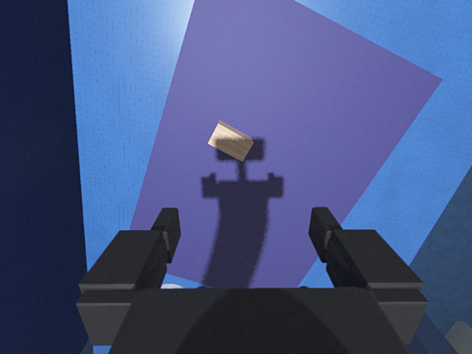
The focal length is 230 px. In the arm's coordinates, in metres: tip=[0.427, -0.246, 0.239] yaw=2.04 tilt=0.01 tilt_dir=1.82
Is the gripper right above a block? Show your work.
Block: pixel (231, 141)
Spot straight below the gripper: (237, 129)
Error right in the picture ≈ -0.010 m
Error up in the picture ≈ -0.012 m
Picture right, in the arm's axes = (cos(yaw), sin(yaw)) = (cos(2.04), sin(2.04)) = (-0.452, 0.892)
Picture up, in the arm's axes = (-sin(yaw), cos(yaw)) = (-0.892, -0.452)
Move = error right × picture right + error up × picture up = -0.010 × (-0.452, 0.892) + (-0.012) × (-0.892, -0.452) = (0.015, -0.003) m
New position = tip + move = (0.427, -0.246) + (0.015, -0.003) = (0.442, -0.249) m
Length of the move = √(0.015² + (-0.003)²) = 0.015 m
Lined up (within 0.02 m)? 0.015 < 0.02, so yes
